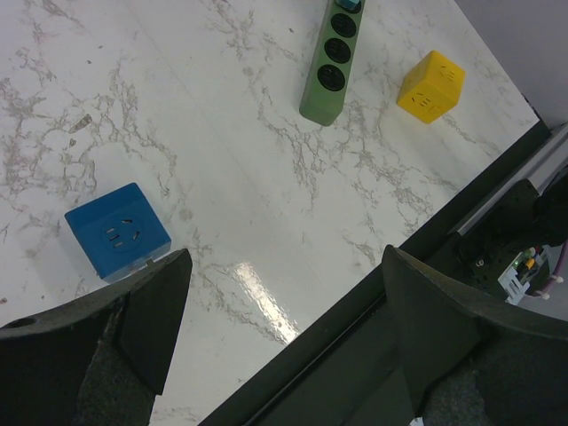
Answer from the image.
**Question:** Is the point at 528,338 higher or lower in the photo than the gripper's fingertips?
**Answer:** Lower.

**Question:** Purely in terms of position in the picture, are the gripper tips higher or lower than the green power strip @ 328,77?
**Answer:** Lower.

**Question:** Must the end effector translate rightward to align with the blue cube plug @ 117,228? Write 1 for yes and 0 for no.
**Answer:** 0

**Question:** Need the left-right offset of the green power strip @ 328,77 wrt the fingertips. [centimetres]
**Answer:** Right 5.0 centimetres.

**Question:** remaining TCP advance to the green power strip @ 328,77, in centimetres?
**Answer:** 31.5 centimetres.

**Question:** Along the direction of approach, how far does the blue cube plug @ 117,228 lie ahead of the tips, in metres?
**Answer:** 0.084 metres.

